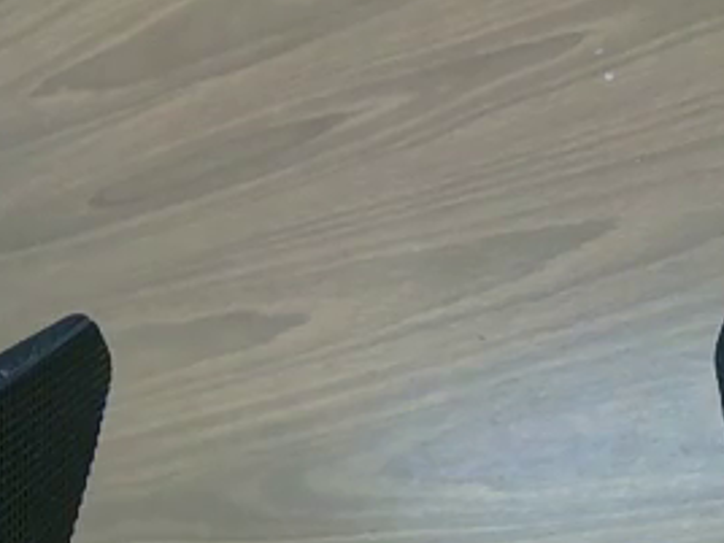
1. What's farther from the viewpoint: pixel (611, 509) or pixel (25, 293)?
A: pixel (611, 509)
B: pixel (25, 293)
B
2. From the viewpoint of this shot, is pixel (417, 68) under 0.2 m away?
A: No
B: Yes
A
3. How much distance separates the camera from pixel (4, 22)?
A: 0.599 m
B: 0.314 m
A
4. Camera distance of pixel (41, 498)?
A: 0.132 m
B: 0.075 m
A
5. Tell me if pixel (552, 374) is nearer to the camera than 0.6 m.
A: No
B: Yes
B
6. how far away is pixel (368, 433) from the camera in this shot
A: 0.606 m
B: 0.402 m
B
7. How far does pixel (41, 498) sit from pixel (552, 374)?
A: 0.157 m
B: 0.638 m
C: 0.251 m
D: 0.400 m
C
